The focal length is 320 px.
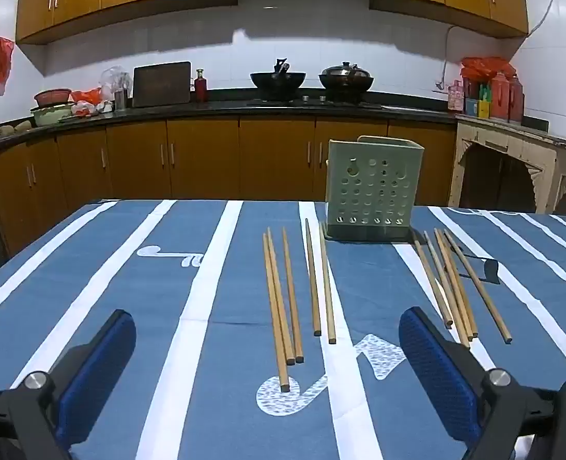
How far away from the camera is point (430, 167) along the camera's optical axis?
160.1 centimetres

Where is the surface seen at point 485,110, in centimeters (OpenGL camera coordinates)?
(139.8, 80.5, -174.7)

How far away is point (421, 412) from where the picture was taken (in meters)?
0.194

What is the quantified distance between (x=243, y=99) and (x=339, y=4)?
3.121 ft

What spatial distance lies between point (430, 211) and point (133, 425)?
59.6 cm

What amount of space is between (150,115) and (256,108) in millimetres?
561

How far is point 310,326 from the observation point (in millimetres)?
291

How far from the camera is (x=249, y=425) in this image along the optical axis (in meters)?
0.189

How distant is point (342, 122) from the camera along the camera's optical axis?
59.89 inches

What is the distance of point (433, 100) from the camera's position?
6.444ft

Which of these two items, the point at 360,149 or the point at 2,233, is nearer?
the point at 360,149

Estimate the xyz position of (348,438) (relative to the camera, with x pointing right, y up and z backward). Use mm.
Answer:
(46, -142, -179)

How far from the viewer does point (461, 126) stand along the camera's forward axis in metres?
1.413

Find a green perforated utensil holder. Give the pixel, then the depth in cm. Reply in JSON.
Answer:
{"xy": [370, 190], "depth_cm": 43.0}

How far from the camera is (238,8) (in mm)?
1735

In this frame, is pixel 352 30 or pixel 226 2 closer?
pixel 226 2

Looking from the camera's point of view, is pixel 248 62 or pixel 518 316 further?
pixel 248 62

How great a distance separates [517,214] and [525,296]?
0.391m
